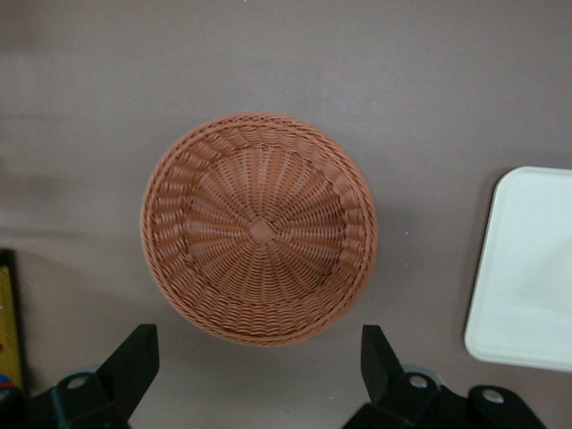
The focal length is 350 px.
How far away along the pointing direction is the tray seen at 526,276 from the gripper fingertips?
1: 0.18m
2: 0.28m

2

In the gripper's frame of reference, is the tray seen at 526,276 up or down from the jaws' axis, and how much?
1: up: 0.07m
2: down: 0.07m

2

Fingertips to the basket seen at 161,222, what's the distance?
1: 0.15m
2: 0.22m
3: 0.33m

3

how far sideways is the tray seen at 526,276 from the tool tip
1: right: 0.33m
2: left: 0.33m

1

